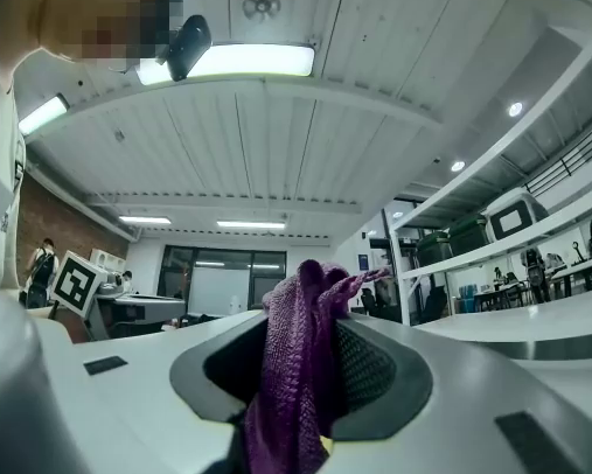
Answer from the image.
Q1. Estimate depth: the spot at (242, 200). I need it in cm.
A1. 282.8 centimeters.

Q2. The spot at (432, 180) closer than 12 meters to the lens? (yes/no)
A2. Yes.

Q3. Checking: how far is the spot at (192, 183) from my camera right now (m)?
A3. 2.449 meters.

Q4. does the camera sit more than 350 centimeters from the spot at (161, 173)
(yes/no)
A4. No.

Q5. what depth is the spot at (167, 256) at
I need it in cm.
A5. 442.2 centimeters.

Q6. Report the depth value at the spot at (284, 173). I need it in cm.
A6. 230.9 centimeters.

